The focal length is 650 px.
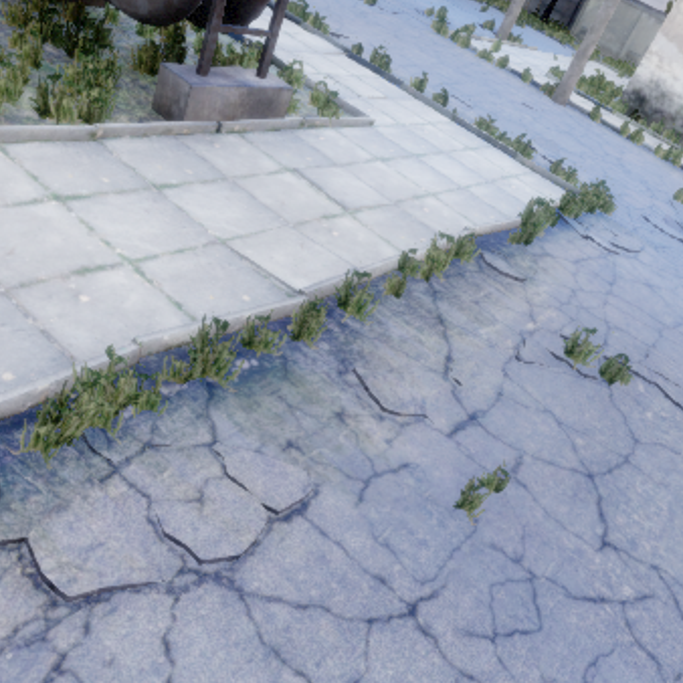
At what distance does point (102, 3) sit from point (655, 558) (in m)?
10.9

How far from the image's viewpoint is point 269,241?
653cm

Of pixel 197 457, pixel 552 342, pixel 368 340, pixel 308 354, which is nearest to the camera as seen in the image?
pixel 197 457

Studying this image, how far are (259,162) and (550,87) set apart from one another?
14866 millimetres

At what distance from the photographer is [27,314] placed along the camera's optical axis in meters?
4.70

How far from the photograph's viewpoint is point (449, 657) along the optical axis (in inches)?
146

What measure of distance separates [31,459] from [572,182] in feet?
35.4

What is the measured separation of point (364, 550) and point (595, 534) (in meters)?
1.95

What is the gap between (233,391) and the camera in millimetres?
4724

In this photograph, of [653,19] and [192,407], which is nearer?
[192,407]

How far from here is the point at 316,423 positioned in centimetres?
480

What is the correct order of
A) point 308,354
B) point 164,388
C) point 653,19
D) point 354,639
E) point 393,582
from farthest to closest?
point 653,19, point 308,354, point 164,388, point 393,582, point 354,639

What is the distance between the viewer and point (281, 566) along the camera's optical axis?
150 inches

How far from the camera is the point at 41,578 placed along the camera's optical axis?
3.30 metres

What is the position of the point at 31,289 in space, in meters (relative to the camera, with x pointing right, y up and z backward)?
(-2.21, 0.39, -4.90)

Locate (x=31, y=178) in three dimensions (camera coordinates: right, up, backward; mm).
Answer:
(-2734, 1475, -6013)

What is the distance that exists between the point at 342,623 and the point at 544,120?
15704 millimetres

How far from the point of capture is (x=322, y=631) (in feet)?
11.8

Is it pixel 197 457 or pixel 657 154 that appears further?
pixel 657 154

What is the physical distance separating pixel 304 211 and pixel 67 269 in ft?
9.52

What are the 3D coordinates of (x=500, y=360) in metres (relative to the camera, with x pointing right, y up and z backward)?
(1.60, -0.18, -6.32)

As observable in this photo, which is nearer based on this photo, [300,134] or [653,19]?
[300,134]

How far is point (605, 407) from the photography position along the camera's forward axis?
20.7 ft
